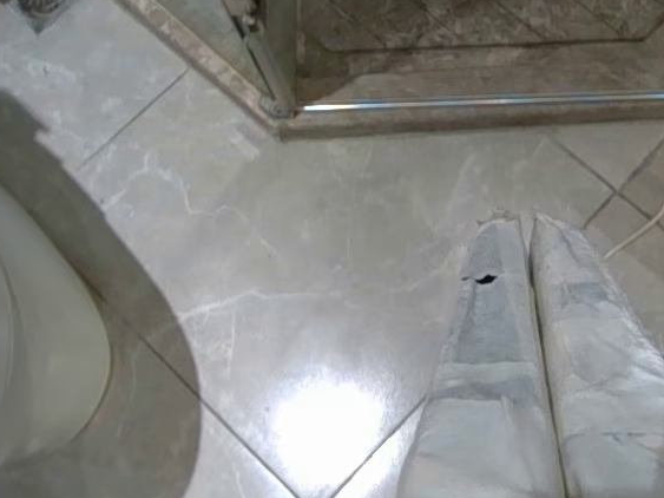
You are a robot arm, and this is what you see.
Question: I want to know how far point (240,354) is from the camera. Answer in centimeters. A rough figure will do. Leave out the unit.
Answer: 105

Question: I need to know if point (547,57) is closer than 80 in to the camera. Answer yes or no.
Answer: yes

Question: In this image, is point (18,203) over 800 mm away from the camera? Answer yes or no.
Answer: yes

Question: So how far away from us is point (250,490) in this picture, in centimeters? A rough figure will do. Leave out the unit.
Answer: 99

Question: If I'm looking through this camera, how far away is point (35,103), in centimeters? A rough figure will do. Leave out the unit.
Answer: 123

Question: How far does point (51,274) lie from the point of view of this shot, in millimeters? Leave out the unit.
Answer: 1025

